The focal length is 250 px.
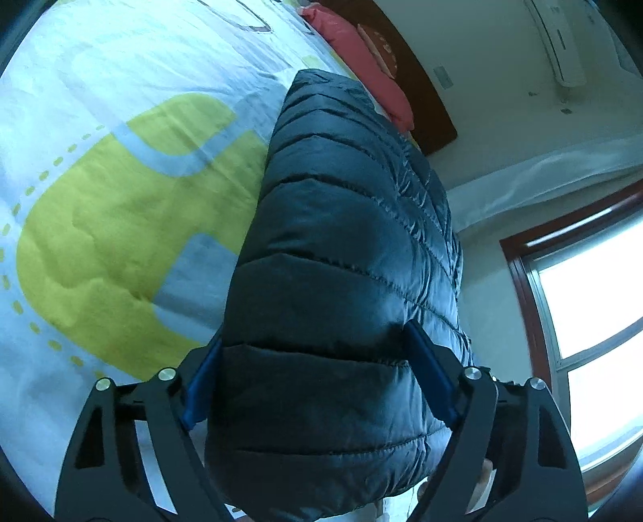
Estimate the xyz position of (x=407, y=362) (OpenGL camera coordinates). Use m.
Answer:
(0.042, -0.048, -0.105)

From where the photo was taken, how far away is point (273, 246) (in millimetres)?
103

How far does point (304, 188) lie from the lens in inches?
4.65

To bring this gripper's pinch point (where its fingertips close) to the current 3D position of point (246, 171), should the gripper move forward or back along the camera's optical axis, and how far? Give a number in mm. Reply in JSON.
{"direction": "forward", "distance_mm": 36}

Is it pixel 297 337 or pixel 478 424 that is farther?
pixel 297 337

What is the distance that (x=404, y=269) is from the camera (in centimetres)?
12.6

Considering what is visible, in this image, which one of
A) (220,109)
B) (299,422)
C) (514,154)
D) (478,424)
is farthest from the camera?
(514,154)

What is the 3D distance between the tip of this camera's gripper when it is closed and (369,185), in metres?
0.082

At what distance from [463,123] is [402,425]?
6.725 ft

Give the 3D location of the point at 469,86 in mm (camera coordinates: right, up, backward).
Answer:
(1074, 1258, -1197)

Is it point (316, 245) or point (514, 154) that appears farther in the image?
point (514, 154)

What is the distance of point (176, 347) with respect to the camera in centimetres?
10.1

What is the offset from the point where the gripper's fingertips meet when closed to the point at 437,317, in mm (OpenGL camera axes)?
(76, -2, -13)

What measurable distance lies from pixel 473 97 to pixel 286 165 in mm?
1972

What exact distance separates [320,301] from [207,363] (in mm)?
49

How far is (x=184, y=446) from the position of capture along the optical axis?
0.041 meters

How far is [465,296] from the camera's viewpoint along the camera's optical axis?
929mm

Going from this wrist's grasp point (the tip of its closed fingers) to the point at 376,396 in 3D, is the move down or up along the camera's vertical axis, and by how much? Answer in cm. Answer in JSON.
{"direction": "down", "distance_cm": 2.0}

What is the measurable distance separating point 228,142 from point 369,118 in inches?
5.05

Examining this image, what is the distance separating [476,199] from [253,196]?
3.120 feet

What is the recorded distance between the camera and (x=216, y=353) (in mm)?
84

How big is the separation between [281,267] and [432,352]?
6.9 cm

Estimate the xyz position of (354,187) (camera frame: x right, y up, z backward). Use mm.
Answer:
(18, 39, -126)

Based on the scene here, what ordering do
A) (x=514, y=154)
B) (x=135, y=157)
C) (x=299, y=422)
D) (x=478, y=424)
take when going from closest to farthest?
(x=478, y=424) → (x=299, y=422) → (x=135, y=157) → (x=514, y=154)

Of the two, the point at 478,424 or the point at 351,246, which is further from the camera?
the point at 351,246

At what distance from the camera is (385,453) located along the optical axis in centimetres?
7.7

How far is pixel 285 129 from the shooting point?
0.549 ft
